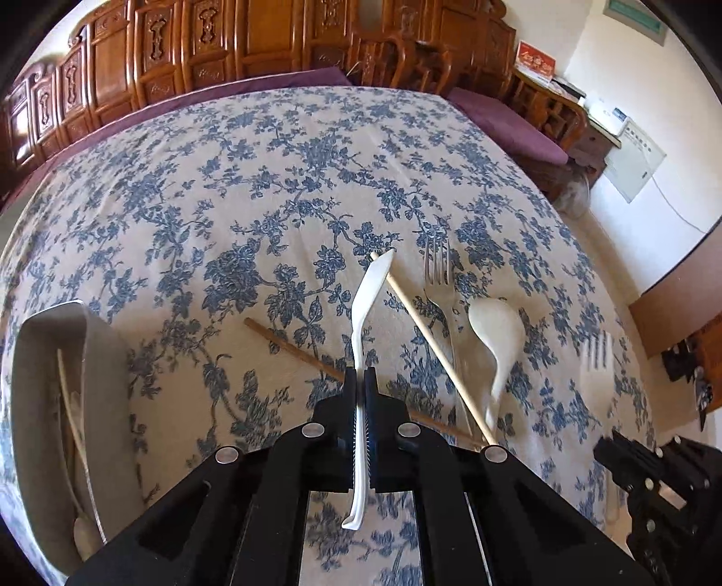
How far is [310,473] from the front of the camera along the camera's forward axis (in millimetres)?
68

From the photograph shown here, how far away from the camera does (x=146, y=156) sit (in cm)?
27.6

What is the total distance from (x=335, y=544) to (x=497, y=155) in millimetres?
530

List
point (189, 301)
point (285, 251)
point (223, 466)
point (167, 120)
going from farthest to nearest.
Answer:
point (167, 120)
point (285, 251)
point (189, 301)
point (223, 466)

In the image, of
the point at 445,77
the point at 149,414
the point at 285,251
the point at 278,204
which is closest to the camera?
the point at 149,414

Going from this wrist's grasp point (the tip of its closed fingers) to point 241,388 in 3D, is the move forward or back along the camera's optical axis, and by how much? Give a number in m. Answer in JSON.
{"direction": "forward", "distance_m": 0.033}

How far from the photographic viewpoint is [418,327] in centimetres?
20.0

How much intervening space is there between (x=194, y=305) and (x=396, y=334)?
155 millimetres

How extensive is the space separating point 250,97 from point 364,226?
0.410 m

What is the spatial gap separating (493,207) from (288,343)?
276 millimetres

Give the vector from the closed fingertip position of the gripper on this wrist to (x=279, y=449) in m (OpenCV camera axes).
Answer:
(-0.023, 0.006, -0.061)

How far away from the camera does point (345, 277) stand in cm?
21.4

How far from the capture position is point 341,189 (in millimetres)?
264

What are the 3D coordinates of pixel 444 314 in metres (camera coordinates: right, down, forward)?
(0.065, 0.006, 0.211)

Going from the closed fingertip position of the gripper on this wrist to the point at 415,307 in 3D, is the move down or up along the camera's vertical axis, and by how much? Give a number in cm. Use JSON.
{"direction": "up", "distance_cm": 3.4}

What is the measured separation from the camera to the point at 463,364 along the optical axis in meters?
0.192

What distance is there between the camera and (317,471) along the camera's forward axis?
0.224ft

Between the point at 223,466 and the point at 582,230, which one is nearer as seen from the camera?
the point at 223,466

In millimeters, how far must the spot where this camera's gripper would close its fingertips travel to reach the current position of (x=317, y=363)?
56

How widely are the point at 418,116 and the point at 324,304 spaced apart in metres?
0.411

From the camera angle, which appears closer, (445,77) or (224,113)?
(224,113)

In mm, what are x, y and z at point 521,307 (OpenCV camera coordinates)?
(148, 1, 226)

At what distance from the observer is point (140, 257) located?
7.77 inches

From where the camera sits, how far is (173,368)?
0.161 m

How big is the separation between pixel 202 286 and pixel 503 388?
0.798ft

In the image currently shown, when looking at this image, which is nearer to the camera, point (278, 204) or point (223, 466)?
point (223, 466)

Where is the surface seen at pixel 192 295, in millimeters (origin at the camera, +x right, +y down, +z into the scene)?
(-131, -8, 189)
